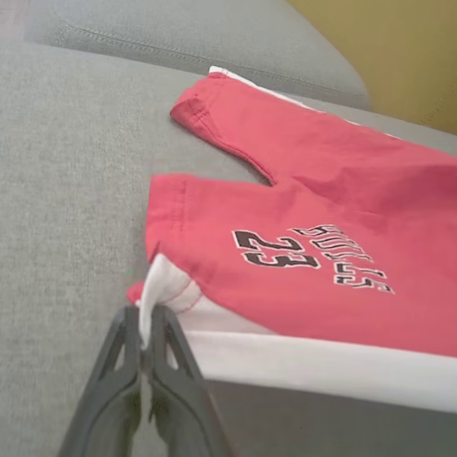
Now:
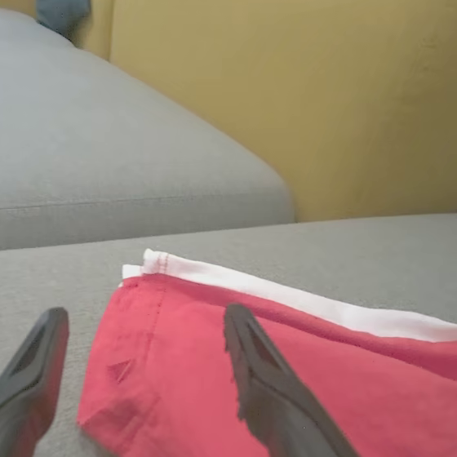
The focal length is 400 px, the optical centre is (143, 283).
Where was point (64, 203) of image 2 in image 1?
[173, 50]
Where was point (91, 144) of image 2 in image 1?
[206, 11]
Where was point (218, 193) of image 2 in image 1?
[304, 79]
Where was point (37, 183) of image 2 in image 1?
[156, 28]
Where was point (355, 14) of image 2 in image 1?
out of view
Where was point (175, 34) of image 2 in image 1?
out of view
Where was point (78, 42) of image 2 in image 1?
out of view
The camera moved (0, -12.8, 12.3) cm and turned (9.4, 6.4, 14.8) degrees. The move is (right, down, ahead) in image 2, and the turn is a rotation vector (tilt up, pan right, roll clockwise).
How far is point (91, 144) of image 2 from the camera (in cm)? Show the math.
Same point in image 1: (206, 11)
Lens distortion: too large to triangulate
Depth ≈ 54.3 cm
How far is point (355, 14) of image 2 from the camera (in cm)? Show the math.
Same point in image 1: out of view, so can't triangulate
Depth ≈ 53.8 cm
